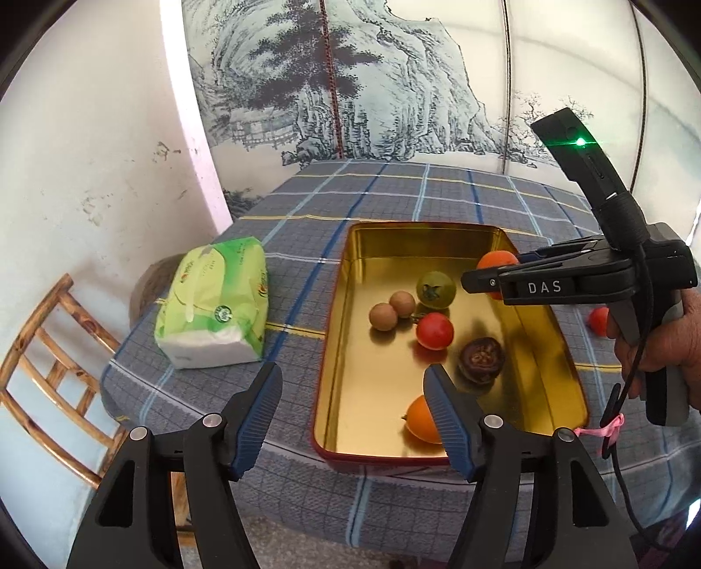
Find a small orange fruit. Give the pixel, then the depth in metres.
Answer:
(422,420), 0.147 metres

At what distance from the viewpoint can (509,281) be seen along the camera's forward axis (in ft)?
0.43

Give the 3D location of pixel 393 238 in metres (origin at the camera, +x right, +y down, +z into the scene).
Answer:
(0.047, -0.065, 0.296)

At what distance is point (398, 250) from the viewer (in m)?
0.31

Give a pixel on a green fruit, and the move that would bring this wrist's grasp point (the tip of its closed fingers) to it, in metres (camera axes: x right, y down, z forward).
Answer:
(436, 286), offset (0.076, -0.043, 0.101)

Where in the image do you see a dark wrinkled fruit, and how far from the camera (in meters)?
(481, 360), 0.183 meters

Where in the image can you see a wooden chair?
(48, 377)

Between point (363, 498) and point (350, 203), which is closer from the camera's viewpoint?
point (363, 498)

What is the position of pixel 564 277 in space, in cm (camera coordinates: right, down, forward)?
(10.5, -0.9, 10.1)

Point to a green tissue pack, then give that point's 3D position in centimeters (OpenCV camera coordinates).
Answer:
(215, 302), at (-11.7, 0.5, 21.1)

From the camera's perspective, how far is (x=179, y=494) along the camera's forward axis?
0.425 feet

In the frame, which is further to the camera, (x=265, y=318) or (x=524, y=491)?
(x=265, y=318)

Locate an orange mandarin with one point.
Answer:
(495,261)

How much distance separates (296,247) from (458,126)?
604mm

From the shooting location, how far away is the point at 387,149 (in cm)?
70.2

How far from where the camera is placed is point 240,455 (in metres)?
0.06

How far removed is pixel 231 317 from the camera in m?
0.21

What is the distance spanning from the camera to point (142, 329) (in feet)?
0.86

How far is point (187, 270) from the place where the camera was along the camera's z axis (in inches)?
8.90

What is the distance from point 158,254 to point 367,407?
3.025 feet

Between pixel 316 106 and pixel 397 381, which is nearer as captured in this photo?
pixel 397 381

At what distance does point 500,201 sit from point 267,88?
72.3cm

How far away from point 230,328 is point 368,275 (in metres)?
0.16
